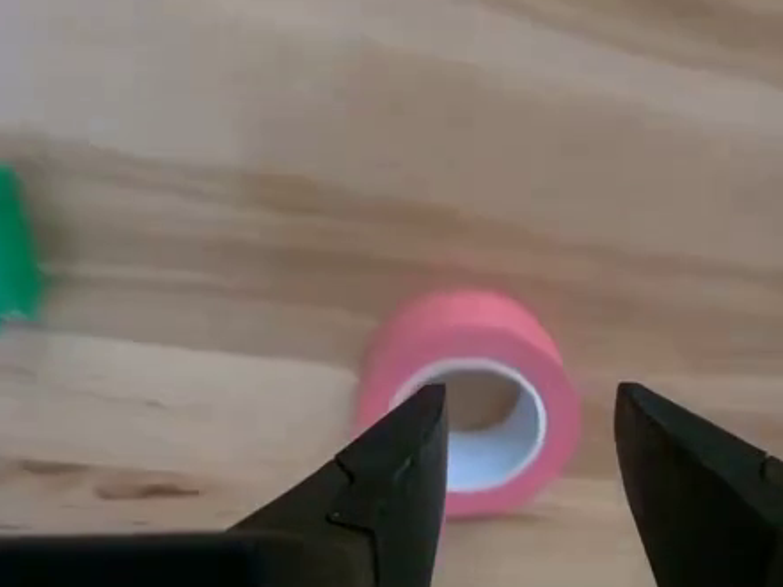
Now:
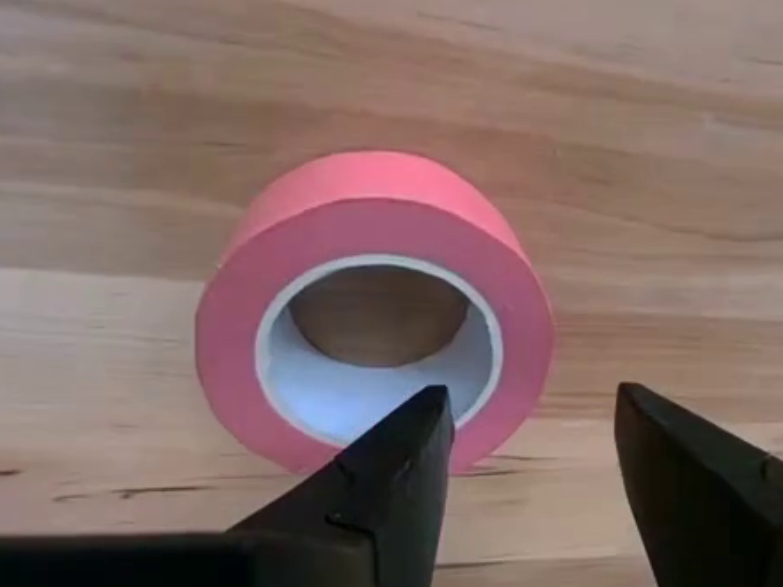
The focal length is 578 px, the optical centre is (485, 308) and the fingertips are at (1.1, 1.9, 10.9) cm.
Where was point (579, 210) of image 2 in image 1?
[602, 333]
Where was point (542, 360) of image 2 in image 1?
[572, 433]
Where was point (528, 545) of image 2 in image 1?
[552, 583]
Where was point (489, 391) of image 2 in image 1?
[533, 454]
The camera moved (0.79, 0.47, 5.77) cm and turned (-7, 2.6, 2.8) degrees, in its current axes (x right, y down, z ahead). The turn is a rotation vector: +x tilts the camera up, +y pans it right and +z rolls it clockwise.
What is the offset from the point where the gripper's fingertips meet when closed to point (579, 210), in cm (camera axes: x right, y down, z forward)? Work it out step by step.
Same point in image 1: (602, 333)
Lens distortion: small
Without the rotation = (602, 333) rotated by (7, -2.6, -2.8) degrees = (575, 257)
Shift in y = 257 - 210 = 47 px
Pixels from centre = 257 - 308 = -51 px
Depth = (focal length * move down - pixels from centre * move ahead) / shift = (578 * 0.47 - (-51) * 5.77) / 47 = (271.66 - (-294.27)) / 47 = 565.93 / 47 = 12.0 cm
Right of the camera = (x - centre x) * depth / focal length = (579 - 485) * 12.0 / 578 = 2.0 cm
Down from the camera = (y - centre y) * depth / focal length = (210 - 308) * 12.0 / 578 = -2.0 cm
Offset = (right, down, depth) - fingertips = (2.0, -2.0, 12.0) - (1.1, 1.9, 10.9) = (0.9, -3.9, 1.1) cm
If I closed now, would that point be between the fingertips? no
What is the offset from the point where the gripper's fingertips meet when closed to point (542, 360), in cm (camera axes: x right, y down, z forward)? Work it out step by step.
Same point in image 1: (572, 433)
Lens distortion: small
Without the rotation = (572, 433) rotated by (7, -2.6, -2.8) degrees = (548, 357)
Shift in x = 548 - 542 = 6 px, too small to triangulate
Depth by eye ≈ 11.1 cm
Right of the camera = (x - centre x) * depth / focal length = (542 - 485) * 11.1 / 578 = 1.1 cm
Down from the camera = (y - centre y) * depth / focal length = (360 - 308) * 11.1 / 578 = 1.0 cm
Offset = (right, down, depth) - fingertips = (1.1, 1.0, 11.1) - (1.1, 1.9, 10.9) = (0.0, -0.9, 0.2) cm
If I closed now, would that point be between the fingertips? yes
